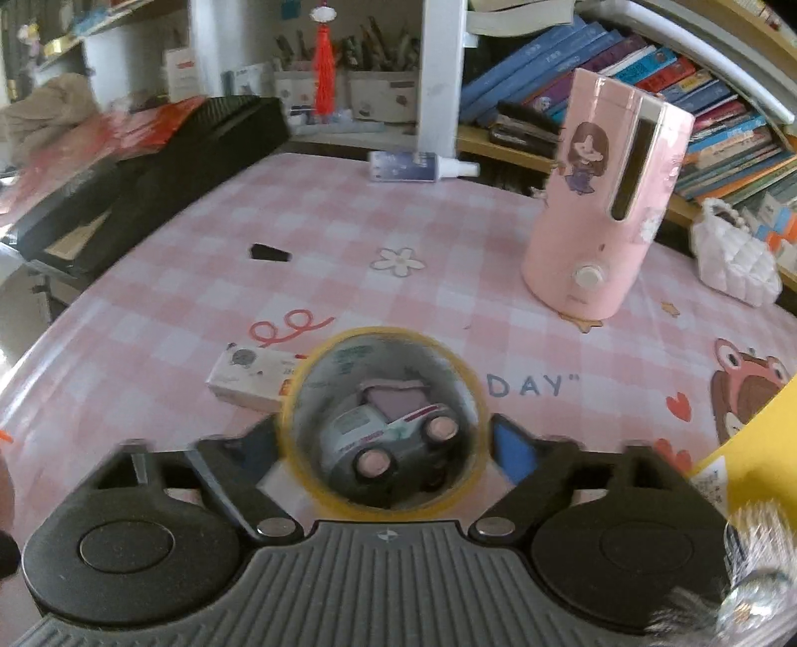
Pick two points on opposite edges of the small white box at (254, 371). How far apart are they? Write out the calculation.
True span ≈ 3.4 cm
Opposite edges: (244, 407), (262, 346)
Apparent span = √((262 − 244)² + (407 − 346)²) = 64 px
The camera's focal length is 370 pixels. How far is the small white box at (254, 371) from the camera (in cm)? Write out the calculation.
Distance from the camera = focal length × true span ÷ apparent span = 370 × 3.4 ÷ 64 = 19.7 cm
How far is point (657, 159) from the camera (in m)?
0.14
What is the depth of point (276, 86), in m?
0.54
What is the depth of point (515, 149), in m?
0.38
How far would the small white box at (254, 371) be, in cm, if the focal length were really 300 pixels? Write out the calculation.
Distance from the camera = focal length × true span ÷ apparent span = 300 × 3.4 ÷ 64 = 15.9 cm
